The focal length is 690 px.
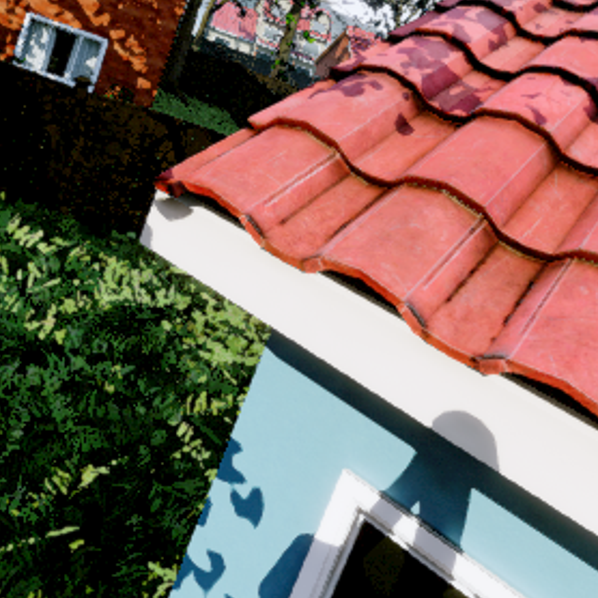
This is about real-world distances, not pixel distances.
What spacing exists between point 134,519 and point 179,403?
2322 mm

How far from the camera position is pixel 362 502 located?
2.78m

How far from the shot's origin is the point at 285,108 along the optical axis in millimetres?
2630

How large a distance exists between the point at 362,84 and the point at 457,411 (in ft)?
4.41

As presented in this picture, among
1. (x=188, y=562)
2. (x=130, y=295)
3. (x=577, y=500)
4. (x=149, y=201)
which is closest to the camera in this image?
(x=577, y=500)

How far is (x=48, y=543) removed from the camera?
6.27 metres

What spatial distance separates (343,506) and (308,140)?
4.56ft

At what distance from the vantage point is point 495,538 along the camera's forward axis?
258 centimetres

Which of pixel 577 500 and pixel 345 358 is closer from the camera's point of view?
pixel 577 500

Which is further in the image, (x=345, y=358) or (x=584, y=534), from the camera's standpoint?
(x=584, y=534)

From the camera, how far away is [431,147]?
250cm

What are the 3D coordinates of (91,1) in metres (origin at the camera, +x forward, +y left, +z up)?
(15.42, 5.05, 7.21)

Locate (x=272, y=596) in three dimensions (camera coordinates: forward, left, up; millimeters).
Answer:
(3078, 115, -1142)

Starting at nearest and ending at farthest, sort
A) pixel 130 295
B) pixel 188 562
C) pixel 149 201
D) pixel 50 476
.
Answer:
pixel 188 562 → pixel 50 476 → pixel 130 295 → pixel 149 201

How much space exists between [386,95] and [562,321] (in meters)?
1.19

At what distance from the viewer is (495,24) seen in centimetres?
315

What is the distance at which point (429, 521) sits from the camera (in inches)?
106

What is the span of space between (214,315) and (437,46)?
26.8ft

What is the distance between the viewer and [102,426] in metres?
7.75

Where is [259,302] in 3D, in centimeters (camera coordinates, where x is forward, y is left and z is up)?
(218, 13, 1)

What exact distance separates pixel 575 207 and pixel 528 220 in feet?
0.67

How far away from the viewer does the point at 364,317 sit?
2.01 metres

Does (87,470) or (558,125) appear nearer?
(558,125)
